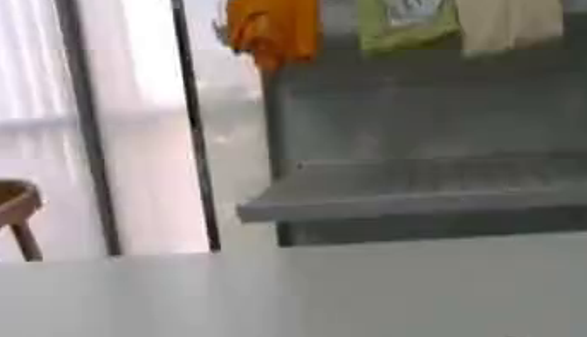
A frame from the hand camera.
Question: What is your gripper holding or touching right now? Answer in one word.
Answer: Nothing

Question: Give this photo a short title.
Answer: Pale Table Beside a Piano-Like Shape

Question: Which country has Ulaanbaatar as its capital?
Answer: Mongolia

Question: please estimate depth for the point at (125, 308)
Measure in feet. Tell me briefly.
Answer: Close to 1.7 ft.

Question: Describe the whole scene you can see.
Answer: A pale, smooth surface runs across the foreground, and behind it is a grey structure with a ledge, shaped rather like an upright piano. Orange, yellow-green and beige items hang or rest along the top of the view. On the left are bright, curtained windows with dark frames, and part of a wooden chair or stool.

